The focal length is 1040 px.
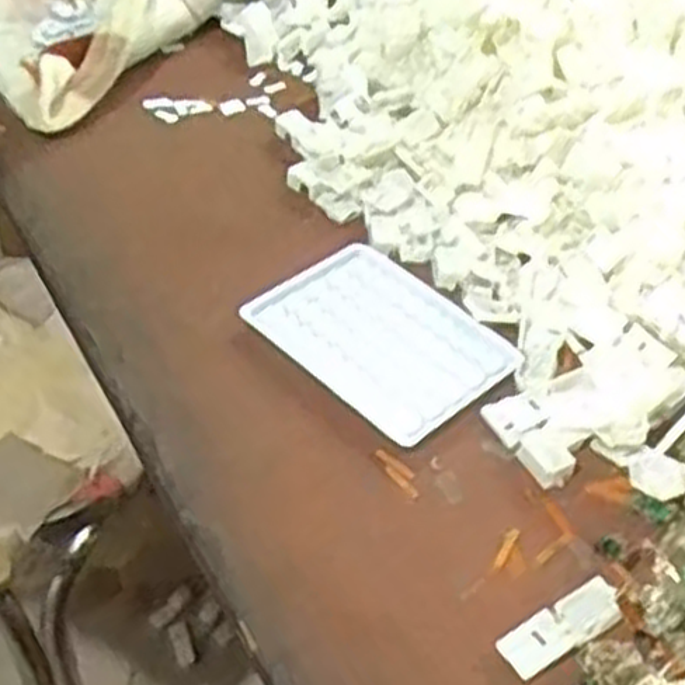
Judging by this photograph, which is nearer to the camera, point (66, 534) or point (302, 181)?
point (302, 181)

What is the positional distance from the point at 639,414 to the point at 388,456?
0.12 m

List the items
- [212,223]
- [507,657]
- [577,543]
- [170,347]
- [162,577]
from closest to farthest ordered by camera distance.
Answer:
[507,657], [577,543], [170,347], [212,223], [162,577]

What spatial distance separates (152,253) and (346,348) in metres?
0.15

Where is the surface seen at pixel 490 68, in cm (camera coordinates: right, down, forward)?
(9.9, -18.3, 68.2)

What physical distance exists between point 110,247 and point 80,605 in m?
0.78

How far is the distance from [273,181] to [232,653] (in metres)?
0.79

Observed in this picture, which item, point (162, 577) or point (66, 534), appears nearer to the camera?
point (66, 534)

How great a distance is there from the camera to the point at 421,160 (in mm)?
665

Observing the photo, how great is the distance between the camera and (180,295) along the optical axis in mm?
614

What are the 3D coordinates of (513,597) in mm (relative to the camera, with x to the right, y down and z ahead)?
(74, 111, 459)

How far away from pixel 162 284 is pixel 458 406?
0.20 m

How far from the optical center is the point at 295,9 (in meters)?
0.83

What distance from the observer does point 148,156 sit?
71.6 cm

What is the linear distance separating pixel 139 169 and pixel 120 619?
76.2cm

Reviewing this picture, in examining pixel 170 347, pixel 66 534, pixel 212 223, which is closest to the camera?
pixel 170 347

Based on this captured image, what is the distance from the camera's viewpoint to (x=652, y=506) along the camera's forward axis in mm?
489

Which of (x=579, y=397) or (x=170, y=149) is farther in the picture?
(x=170, y=149)

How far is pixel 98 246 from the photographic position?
0.65m

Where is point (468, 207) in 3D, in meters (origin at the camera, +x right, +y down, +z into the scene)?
(0.077, -0.084, 0.636)

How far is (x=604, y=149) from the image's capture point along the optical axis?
640 mm

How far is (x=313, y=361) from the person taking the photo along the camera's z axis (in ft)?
1.84

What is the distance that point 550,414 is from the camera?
1.736ft
